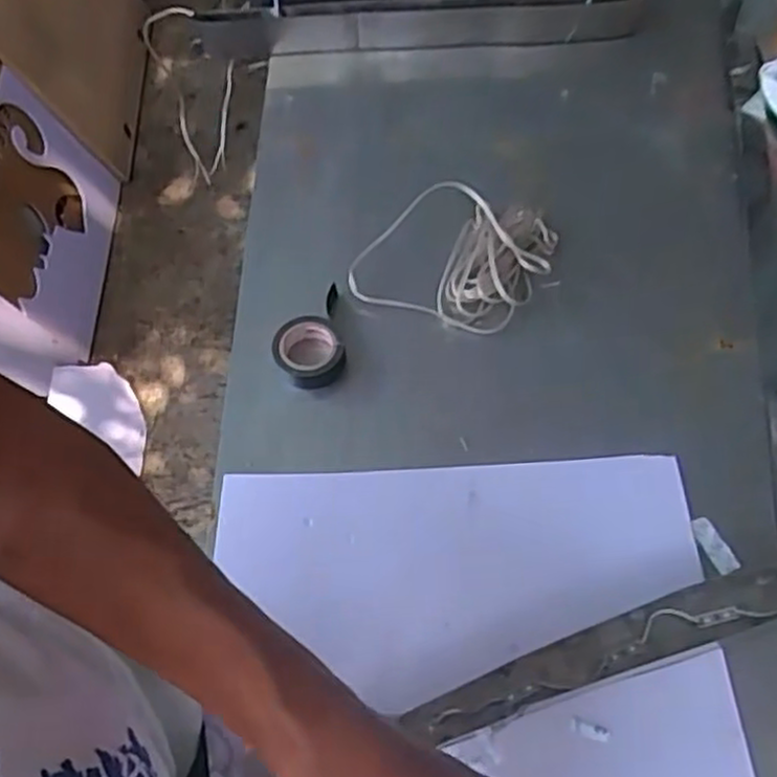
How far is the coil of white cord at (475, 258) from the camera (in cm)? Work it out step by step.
Endpoints: (362, 249), (532, 296)
Actual size ≈ 13.9 cm
Size in the image = √((532 − 362)² + (296 − 249)²) = 176 px
Focal length ≈ 780 px
Depth = focal length × actual size ÷ size in the image = 780 × 13.9 ÷ 176 = 61.6 cm
